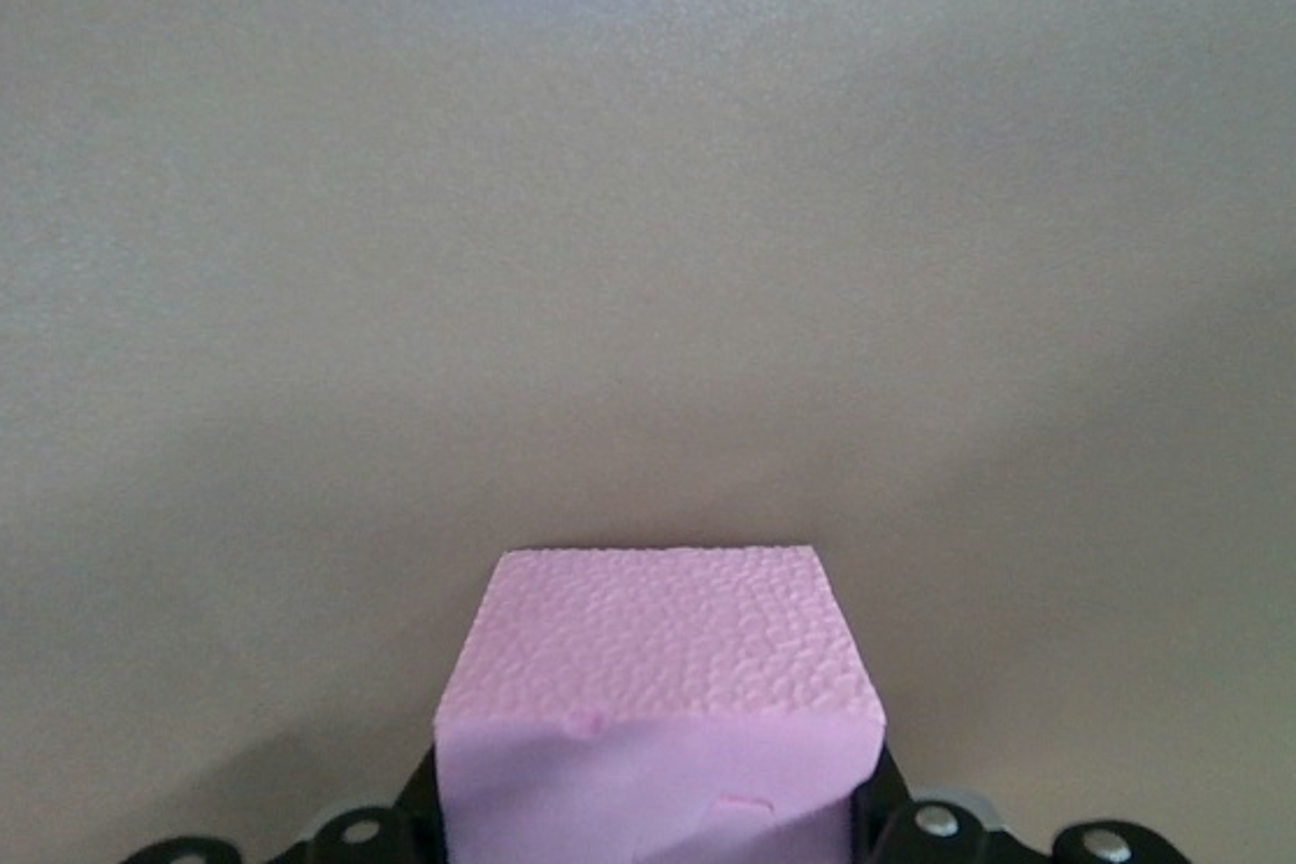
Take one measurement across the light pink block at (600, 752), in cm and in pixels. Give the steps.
Real span: about 5.8 cm
Endpoints: (437, 752), (876, 752)
Span in the image = 876 - 437 = 439 px
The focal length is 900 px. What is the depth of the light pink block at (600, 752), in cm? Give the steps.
Distance from the camera = focal length * real span / span in the image = 900 * 5.8 / 439 = 11.9 cm
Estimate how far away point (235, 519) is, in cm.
15.9
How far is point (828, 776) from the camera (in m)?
0.121
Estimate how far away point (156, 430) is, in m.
0.155
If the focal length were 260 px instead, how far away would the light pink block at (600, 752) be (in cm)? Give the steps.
Distance from the camera = focal length * real span / span in the image = 260 * 5.8 / 439 = 3.4 cm
